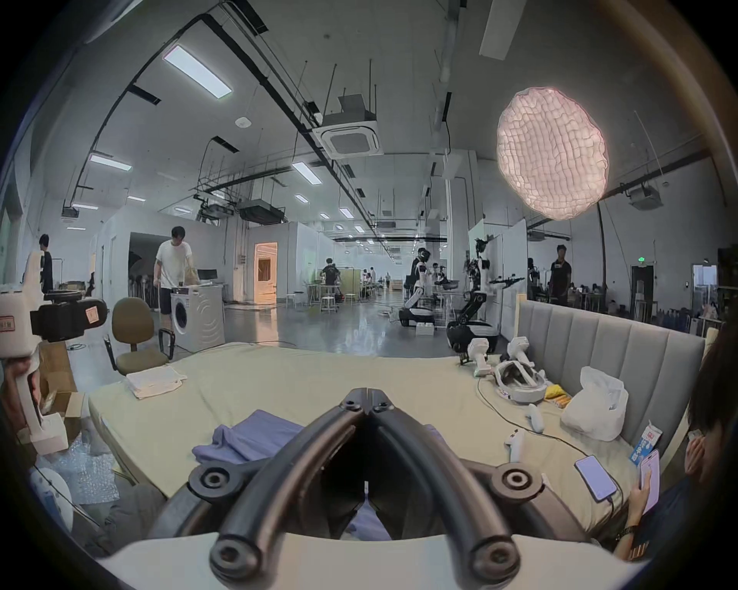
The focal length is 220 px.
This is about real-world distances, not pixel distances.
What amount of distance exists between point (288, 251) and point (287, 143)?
3588 mm

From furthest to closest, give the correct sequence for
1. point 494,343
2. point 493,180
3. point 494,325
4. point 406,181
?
point 406,181 → point 493,180 → point 494,325 → point 494,343

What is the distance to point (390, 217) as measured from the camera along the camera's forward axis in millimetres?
8007

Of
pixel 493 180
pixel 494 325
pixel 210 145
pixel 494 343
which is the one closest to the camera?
pixel 494 343

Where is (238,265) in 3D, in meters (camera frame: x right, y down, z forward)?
(-4.709, -1.065, 6.895)

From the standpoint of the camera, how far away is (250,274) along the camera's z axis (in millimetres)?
7233

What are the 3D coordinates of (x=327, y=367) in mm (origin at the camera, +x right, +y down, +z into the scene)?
(-217, 376, 1086)

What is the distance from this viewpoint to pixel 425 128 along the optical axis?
4.675 metres

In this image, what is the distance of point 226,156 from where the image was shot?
5.293 metres

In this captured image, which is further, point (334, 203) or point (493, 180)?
point (334, 203)

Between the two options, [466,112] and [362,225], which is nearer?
[466,112]

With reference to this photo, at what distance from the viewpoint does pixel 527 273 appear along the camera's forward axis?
91.13 inches

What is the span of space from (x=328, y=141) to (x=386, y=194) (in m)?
5.204

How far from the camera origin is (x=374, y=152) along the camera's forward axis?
3.373 meters

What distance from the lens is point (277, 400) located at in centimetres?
71.5

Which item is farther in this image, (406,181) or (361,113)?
(406,181)

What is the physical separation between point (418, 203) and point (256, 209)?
5.759m

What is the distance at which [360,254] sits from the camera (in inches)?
311.46

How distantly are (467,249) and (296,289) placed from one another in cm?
550.9

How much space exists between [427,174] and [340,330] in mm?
5898

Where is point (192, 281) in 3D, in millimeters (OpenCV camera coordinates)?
(-2277, -179, 2208)

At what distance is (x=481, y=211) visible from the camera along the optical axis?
5.591 m

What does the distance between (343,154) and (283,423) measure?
4.131 m
